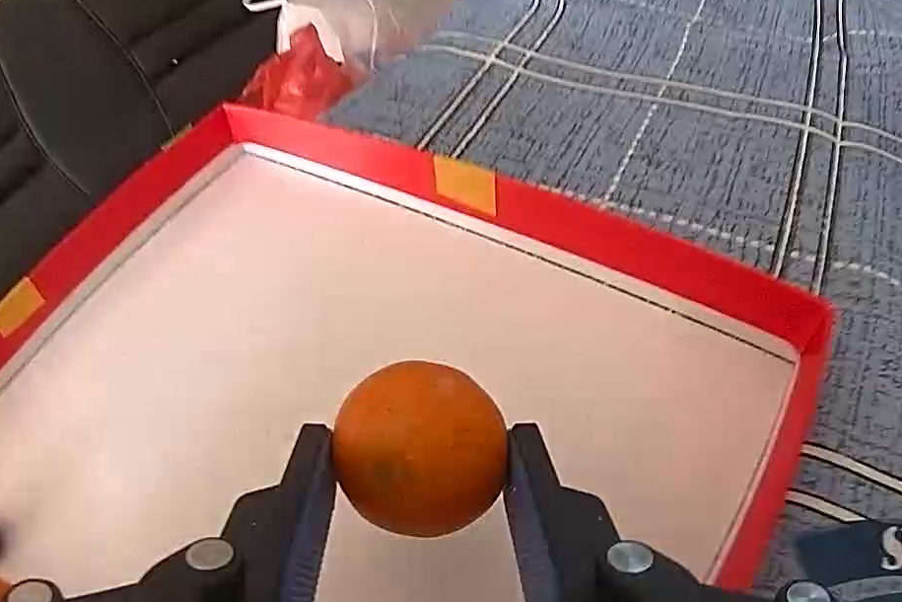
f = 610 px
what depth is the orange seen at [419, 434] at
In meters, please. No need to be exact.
approximately 0.10 meters
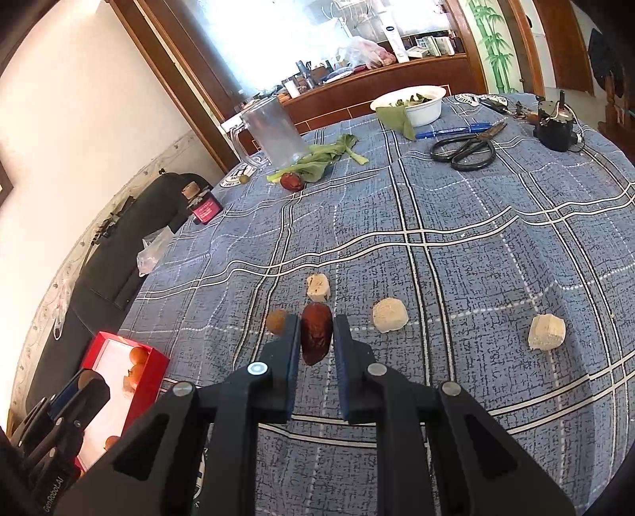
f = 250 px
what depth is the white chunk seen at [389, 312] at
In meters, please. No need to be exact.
approximately 0.16 meters
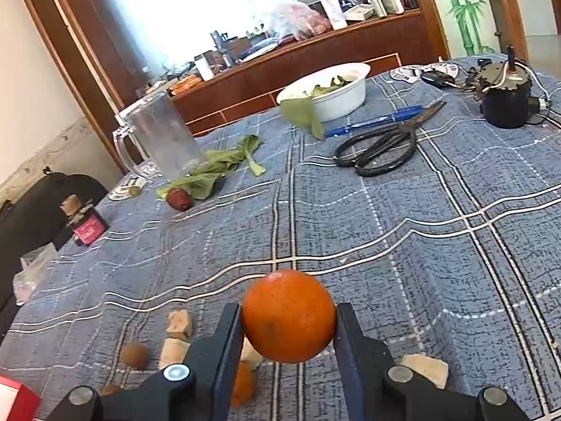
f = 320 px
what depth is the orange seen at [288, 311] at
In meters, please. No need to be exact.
approximately 0.10 meters
